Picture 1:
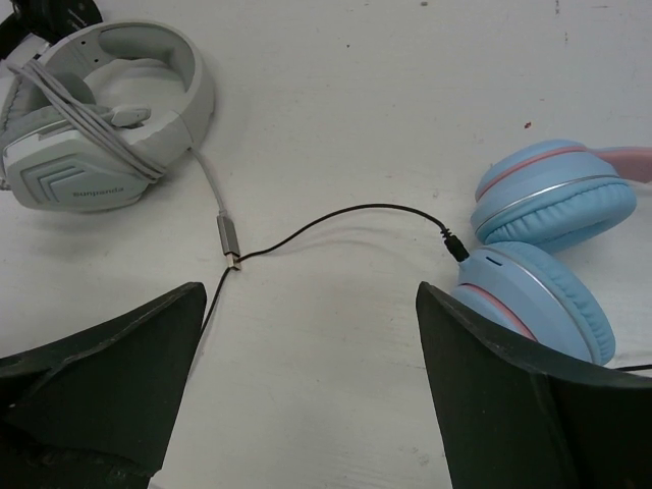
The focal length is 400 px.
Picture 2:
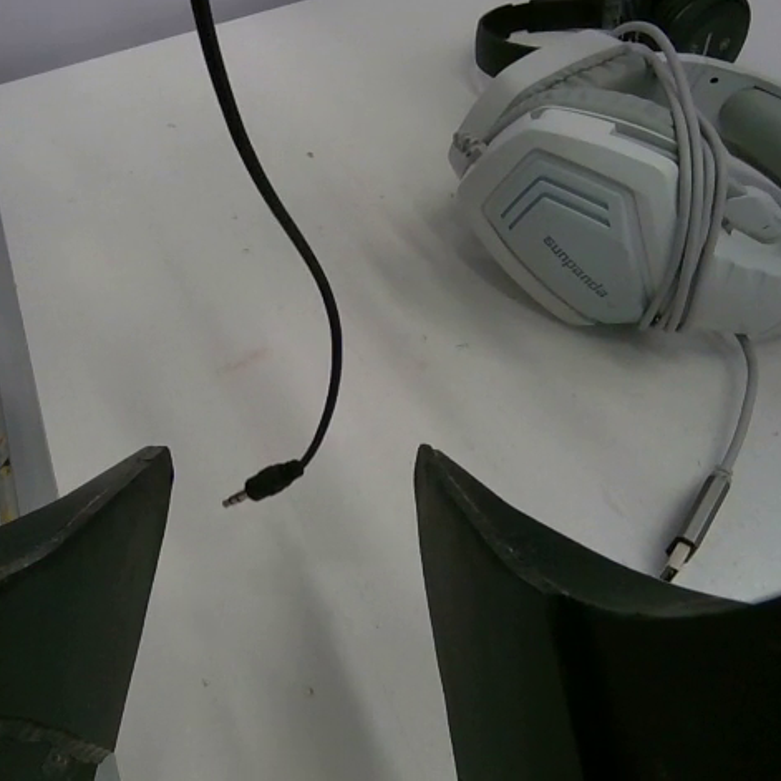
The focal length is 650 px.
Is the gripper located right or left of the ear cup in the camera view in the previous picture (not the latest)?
Left.

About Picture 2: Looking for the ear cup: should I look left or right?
Right.

